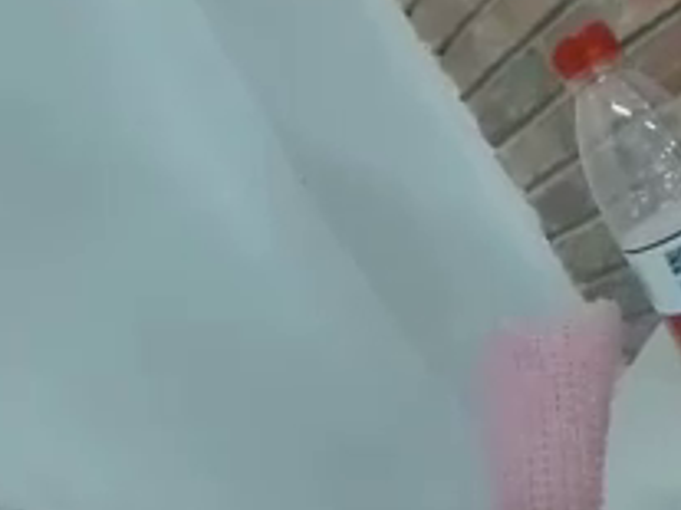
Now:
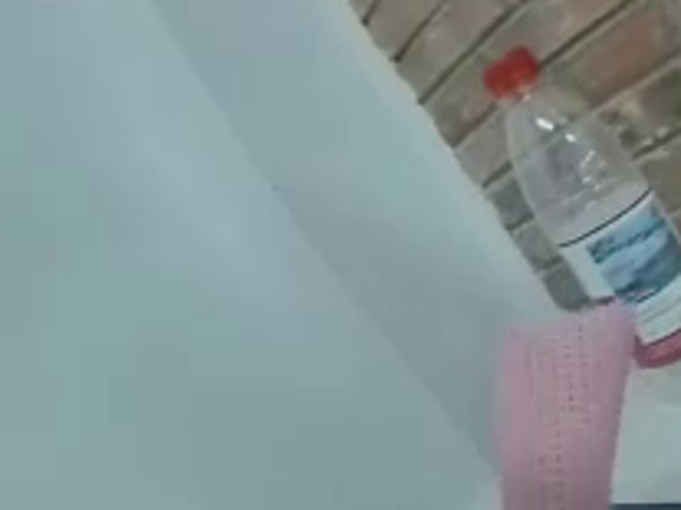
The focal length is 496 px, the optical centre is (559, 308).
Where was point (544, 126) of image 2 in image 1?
[620, 112]
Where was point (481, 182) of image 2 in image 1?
[524, 185]
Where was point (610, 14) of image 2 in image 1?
[676, 8]
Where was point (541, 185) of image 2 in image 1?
[611, 180]
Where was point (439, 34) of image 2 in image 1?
[487, 26]
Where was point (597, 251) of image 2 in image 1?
[676, 259]
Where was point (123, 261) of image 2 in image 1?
[136, 248]
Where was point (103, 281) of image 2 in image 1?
[114, 268]
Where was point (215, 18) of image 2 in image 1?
out of view
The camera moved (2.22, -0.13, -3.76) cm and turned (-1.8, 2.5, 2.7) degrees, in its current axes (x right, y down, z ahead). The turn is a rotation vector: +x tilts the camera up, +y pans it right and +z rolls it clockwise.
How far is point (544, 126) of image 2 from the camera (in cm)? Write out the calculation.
Match in image 1: (620, 112)
Lens distortion: too large to triangulate
Depth by eye: about 25.4 cm
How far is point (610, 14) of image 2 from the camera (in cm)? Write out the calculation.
Match in image 1: (676, 8)
Lens distortion: too large to triangulate
Depth by eye: about 38.7 cm
